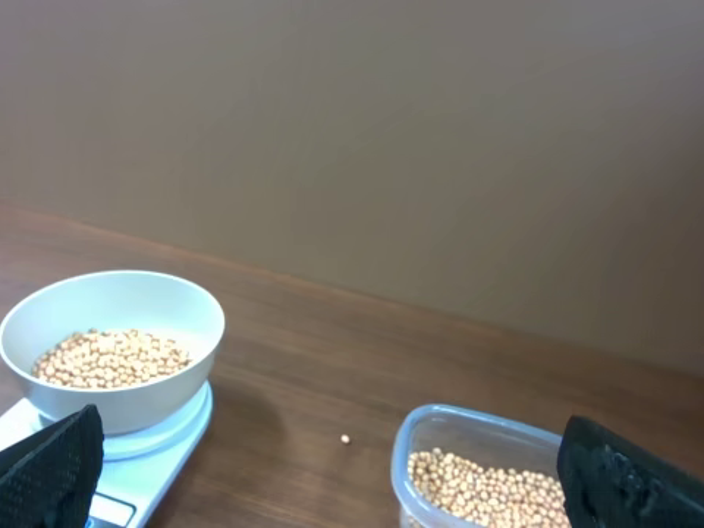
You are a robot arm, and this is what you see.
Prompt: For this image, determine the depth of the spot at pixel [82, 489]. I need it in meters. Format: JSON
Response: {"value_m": 0.085}

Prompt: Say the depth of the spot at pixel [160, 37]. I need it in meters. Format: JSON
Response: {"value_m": 0.610}

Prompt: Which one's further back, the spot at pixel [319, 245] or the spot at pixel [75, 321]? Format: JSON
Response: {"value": "spot at pixel [319, 245]"}

